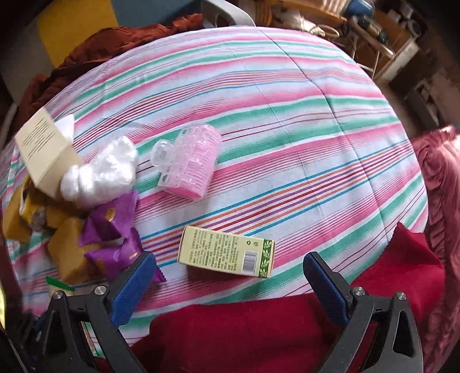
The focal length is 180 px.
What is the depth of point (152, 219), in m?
0.164
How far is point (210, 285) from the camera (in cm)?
15.1
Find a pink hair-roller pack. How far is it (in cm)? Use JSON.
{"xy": [193, 163], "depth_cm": 14.3}
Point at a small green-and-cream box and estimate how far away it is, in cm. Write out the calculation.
Position in the image: (227, 251)
Edges: (179, 244), (273, 260)
Apparent span = √((273 - 179)² + (260 - 244)²) = 95 px
True span ≈ 7.2 cm
Distance = focal length · true span / apparent span = 180 · 7.2 / 95 = 13.6 cm
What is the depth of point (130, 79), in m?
0.205
